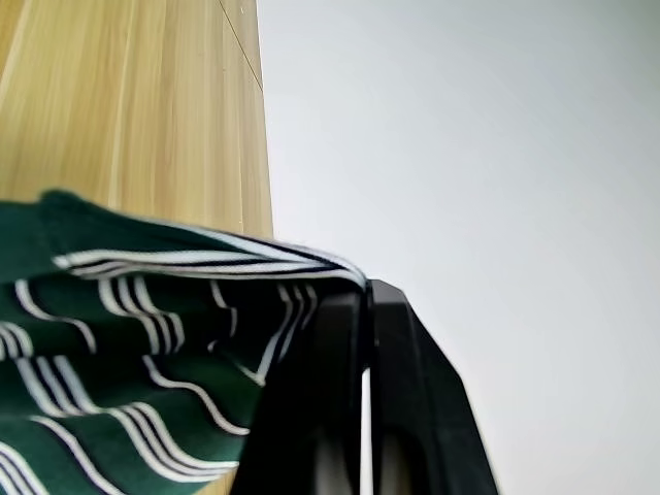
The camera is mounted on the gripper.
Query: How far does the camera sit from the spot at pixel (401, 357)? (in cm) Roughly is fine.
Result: 6 centimetres
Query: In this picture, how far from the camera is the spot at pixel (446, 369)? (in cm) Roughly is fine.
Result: 6 centimetres
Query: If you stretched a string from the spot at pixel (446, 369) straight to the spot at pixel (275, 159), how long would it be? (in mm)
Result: 723 millimetres
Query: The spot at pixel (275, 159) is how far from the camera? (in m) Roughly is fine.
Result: 0.72 metres
